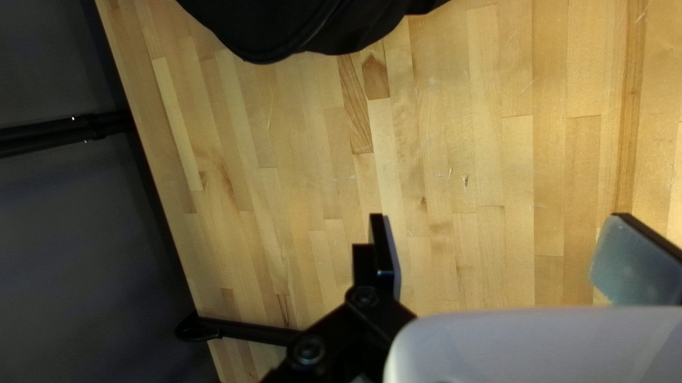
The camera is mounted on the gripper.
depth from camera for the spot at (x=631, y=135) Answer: It's roughly 33.5 cm from the lens.
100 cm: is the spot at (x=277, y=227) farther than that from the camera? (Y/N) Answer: N
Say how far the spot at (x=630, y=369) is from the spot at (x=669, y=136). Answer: Close to 36.5 cm.
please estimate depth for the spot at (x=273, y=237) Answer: The camera is 56.1 cm from the spot at (x=273, y=237).
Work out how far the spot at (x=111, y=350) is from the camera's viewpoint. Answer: Roughly 69.8 cm from the viewpoint.
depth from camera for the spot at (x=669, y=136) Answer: Close to 32.4 cm.
